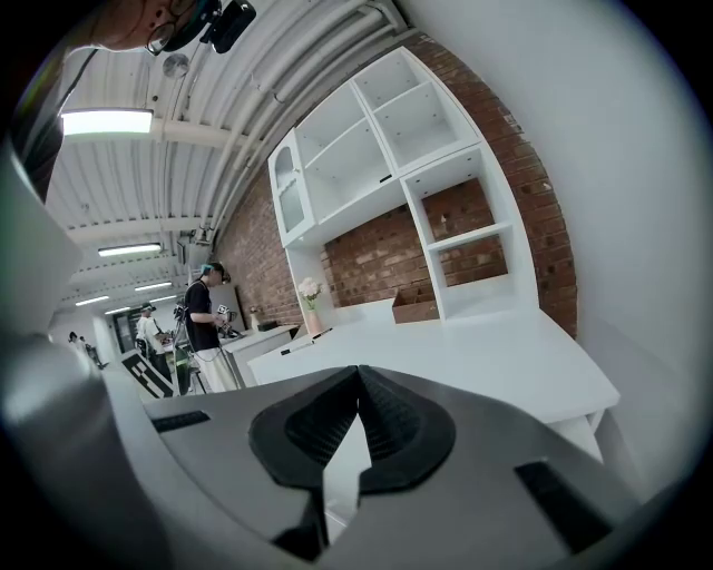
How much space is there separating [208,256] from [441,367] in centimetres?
516.3

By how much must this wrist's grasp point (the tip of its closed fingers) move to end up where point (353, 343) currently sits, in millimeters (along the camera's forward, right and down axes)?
(488, -7, 167)

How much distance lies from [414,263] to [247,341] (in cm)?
154.8

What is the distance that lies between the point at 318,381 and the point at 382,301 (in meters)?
0.819

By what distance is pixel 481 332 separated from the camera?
0.366 metres

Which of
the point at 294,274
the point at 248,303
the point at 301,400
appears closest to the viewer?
the point at 301,400

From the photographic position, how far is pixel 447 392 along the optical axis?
0.068 metres

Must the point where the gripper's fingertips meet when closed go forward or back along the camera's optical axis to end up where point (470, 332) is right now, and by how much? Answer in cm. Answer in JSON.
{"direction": "forward", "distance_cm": 28.6}

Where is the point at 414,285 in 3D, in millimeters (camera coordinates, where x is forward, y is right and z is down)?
(856, 302, 12)

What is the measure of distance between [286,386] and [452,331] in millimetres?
485

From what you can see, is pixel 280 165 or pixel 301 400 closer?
pixel 301 400

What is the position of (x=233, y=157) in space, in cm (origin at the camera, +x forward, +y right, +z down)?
(140.0, -142.5, -144.7)

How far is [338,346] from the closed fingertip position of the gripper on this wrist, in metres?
0.534

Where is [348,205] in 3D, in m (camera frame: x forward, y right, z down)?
(0.635, -0.037, -0.311)

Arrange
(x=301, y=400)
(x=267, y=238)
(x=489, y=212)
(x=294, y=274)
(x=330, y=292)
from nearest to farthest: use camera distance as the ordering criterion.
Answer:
(x=301, y=400), (x=489, y=212), (x=294, y=274), (x=330, y=292), (x=267, y=238)

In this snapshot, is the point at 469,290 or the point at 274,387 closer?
the point at 274,387

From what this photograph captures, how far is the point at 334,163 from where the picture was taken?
30.07 inches

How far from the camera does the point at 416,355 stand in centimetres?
38.1

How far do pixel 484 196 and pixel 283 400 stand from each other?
0.909m

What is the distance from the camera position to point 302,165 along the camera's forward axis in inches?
29.24

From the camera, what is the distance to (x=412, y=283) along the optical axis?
0.861 metres

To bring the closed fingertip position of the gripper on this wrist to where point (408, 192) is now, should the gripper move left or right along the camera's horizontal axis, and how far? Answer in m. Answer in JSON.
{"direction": "right", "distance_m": 0.175}

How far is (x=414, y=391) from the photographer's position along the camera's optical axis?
7.2 cm

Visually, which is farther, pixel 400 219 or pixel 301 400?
pixel 400 219

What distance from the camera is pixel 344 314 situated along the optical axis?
106.0 cm

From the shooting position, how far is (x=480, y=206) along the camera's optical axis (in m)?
0.611

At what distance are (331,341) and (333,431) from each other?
63.8 cm
